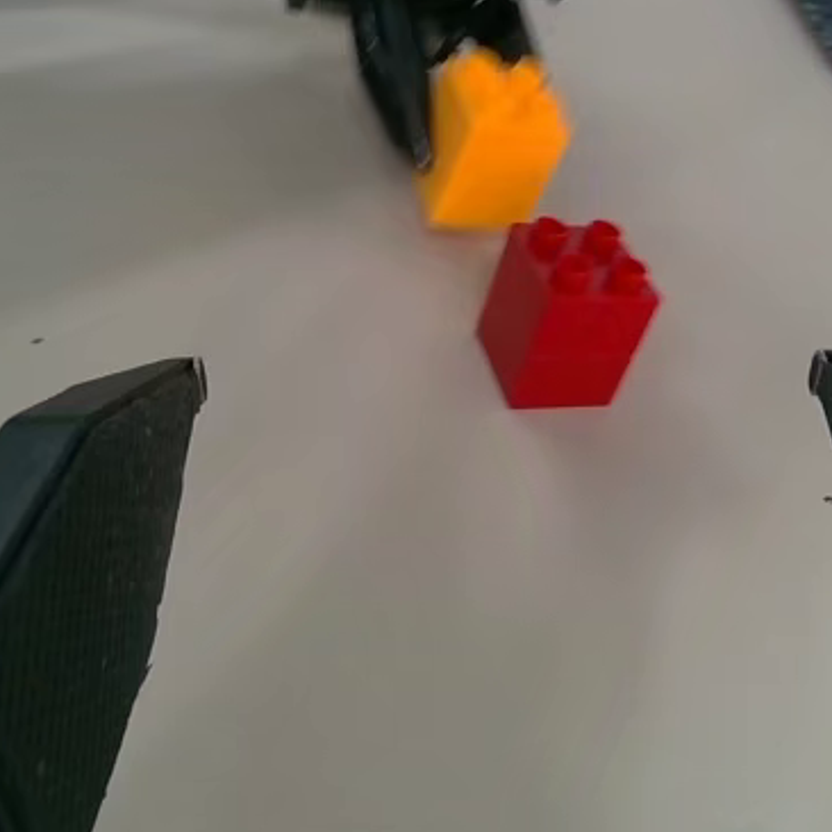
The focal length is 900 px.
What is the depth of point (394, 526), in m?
0.204
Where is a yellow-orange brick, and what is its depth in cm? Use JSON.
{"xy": [501, 132], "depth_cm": 26.5}
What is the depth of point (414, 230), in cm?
29.3
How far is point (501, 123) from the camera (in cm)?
26.4
